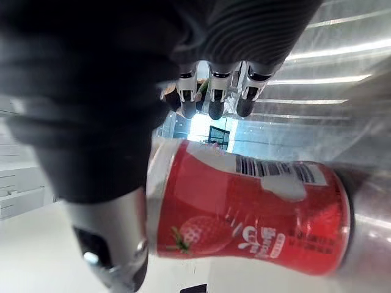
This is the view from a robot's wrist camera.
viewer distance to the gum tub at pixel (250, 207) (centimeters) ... 10.9
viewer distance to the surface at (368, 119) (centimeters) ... 13.6
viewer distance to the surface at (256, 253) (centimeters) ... 11.1
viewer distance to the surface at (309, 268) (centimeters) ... 11.6
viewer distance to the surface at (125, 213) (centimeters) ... 6.8
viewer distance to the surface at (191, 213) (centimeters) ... 10.5
